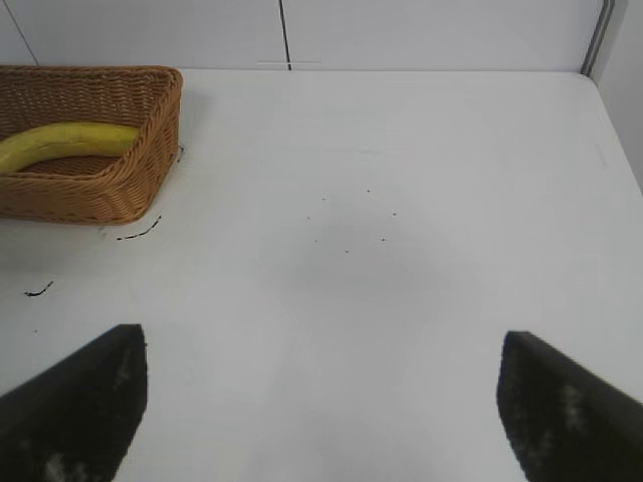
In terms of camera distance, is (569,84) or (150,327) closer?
(150,327)

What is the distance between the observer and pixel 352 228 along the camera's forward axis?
0.494m

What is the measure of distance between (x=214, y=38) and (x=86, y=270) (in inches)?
15.05

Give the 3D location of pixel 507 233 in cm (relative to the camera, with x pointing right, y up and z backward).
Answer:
(16.9, -0.3, -47.8)

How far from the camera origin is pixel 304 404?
0.375 m

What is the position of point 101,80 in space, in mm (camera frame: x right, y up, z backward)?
(-247, 166, -577)

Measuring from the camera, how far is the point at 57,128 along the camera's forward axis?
1.869 ft

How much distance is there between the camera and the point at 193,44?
2.350 ft

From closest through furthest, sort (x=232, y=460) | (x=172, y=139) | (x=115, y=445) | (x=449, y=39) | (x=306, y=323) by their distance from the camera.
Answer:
(x=115, y=445), (x=232, y=460), (x=306, y=323), (x=172, y=139), (x=449, y=39)

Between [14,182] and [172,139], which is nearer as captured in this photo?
[14,182]

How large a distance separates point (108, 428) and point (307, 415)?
28.5 cm

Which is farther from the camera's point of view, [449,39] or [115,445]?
[449,39]

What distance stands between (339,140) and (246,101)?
148 millimetres

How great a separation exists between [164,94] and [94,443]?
477 mm

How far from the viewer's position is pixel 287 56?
71.1cm

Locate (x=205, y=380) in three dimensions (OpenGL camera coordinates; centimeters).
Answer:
(-9.0, -11.4, -39.2)

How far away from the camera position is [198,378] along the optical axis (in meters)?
0.394

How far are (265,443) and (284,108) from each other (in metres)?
0.418

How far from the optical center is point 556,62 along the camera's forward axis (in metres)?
0.674

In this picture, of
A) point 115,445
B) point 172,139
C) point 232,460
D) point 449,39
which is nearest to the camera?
point 115,445

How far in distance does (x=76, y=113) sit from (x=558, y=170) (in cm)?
54.2

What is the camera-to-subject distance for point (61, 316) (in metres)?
0.442

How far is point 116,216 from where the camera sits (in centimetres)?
49.2
